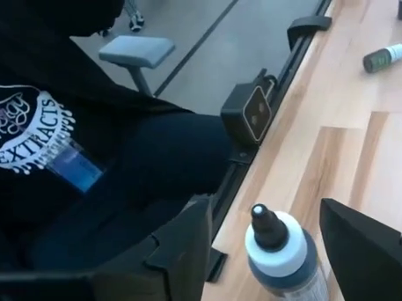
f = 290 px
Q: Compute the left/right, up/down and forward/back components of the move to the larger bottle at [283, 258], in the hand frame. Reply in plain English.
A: 0.9 centimetres to the right, 2.6 centimetres down and 0.4 centimetres forward, relative to the hand.
